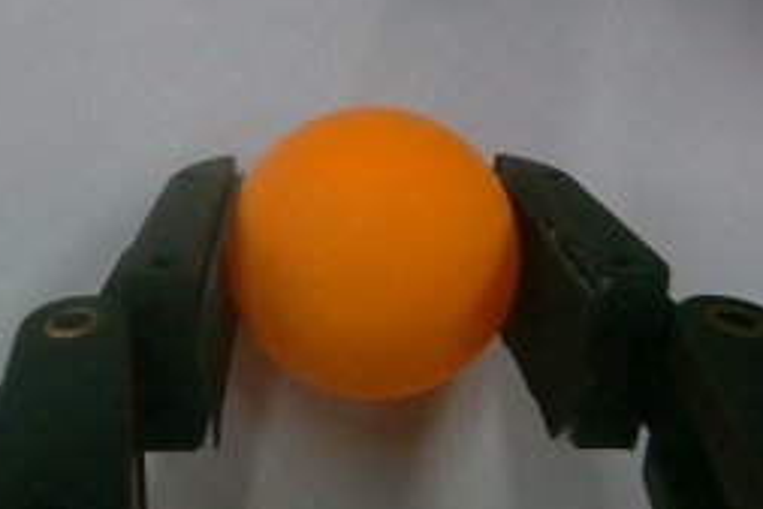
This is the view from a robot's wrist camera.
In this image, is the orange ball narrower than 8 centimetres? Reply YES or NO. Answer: YES
